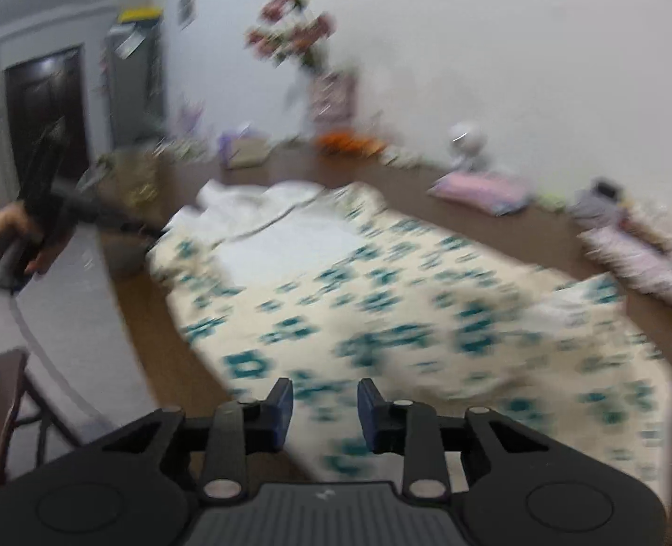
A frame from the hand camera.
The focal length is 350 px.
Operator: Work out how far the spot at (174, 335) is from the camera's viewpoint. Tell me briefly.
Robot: Somewhere near 24.1 cm.
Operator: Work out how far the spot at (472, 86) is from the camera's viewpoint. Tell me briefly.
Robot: Somewhere near 71.6 cm.
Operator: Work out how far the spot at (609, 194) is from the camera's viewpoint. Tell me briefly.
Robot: Somewhere near 50.3 cm.
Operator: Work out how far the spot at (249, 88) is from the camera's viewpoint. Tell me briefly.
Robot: Somewhere near 147.2 cm.
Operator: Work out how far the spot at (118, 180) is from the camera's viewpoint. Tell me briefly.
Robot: Somewhere near 54.5 cm.
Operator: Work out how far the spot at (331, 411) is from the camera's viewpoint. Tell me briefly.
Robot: Somewhere near 18.2 cm.
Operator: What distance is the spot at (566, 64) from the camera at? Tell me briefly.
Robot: The camera is 52.2 cm from the spot at (566, 64).
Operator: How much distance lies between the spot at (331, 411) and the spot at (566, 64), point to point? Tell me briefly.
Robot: roughly 79.8 cm
